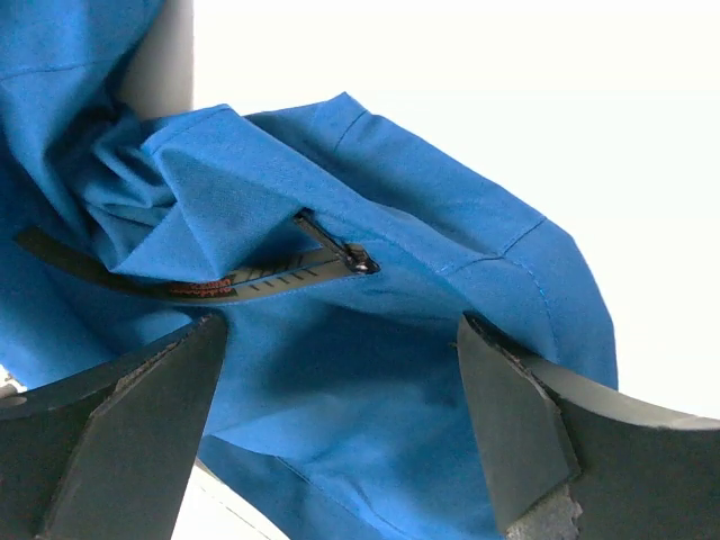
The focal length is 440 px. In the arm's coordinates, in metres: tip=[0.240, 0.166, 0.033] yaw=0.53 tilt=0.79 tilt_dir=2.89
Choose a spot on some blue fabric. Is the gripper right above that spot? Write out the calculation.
Blue fabric: pixel (339, 428)
Spot straight below the gripper: (347, 322)
Gap right in the picture ≈ -0.001 m
Gap up in the picture ≈ -0.043 m
Picture right, in the arm's axes = (cos(yaw), sin(yaw)) = (cos(0.53), sin(0.53)) = (0.863, 0.506)
Picture up, in the arm's axes = (-sin(yaw), cos(yaw)) = (-0.506, 0.863)
Move = gap right · picture right + gap up · picture up = -0.001 · (0.863, 0.506) + (-0.043) · (-0.506, 0.863) = (0.021, -0.038) m
Goal = tip + move = (0.240, 0.166) + (0.021, -0.038) = (0.261, 0.128) m
Length of the move = √(0.021² + (-0.038)²) = 0.043 m
Lined up (within 0.02 m)? 0.043 ≥ 0.02, so no
